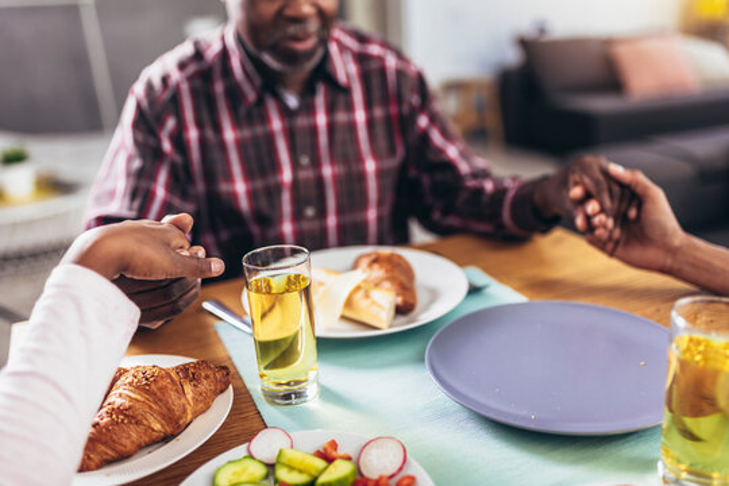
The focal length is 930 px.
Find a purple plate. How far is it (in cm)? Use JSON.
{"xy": [555, 366], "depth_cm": 89.0}
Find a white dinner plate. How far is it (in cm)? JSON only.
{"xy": [429, 289], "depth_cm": 106.4}
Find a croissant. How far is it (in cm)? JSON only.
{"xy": [150, 408], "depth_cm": 79.6}
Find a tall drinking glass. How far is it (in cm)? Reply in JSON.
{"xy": [282, 323], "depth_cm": 86.5}
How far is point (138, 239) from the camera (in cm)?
80.7
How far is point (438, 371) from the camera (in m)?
0.884
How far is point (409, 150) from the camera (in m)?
1.503
